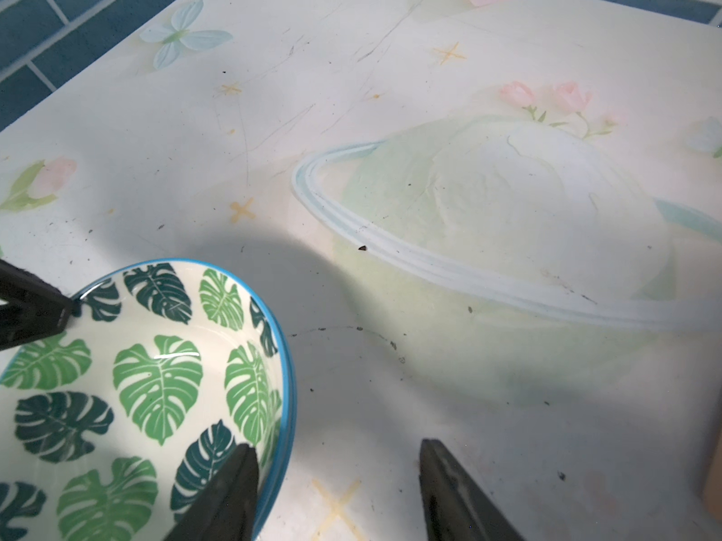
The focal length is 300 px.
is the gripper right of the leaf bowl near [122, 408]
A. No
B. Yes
B. Yes
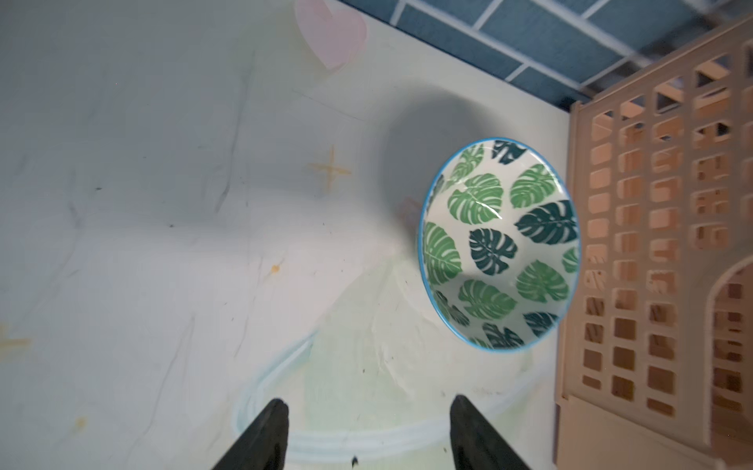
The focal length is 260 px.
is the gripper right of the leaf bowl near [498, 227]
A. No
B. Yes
A. No
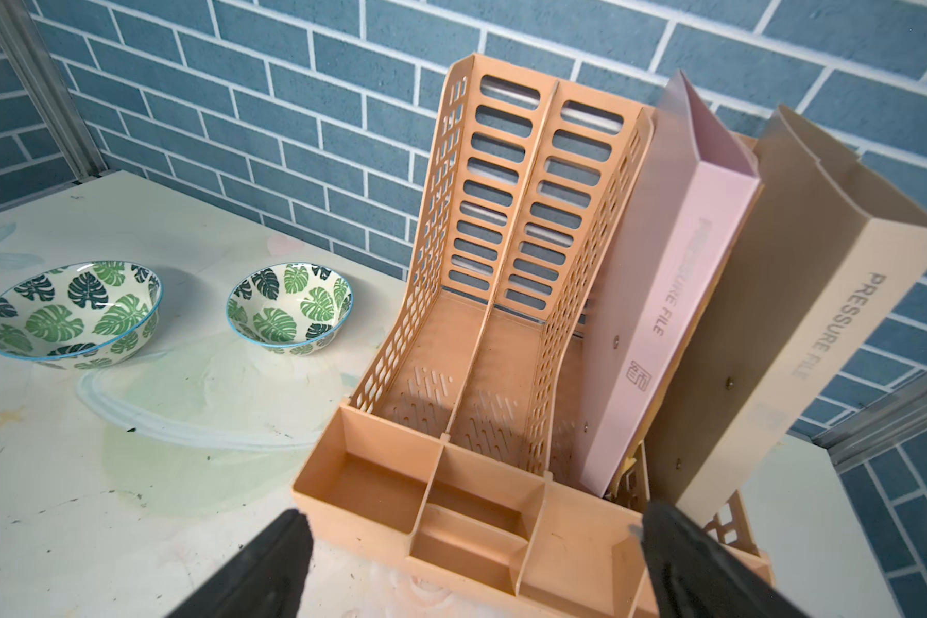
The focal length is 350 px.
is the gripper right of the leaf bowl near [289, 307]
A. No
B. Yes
B. Yes
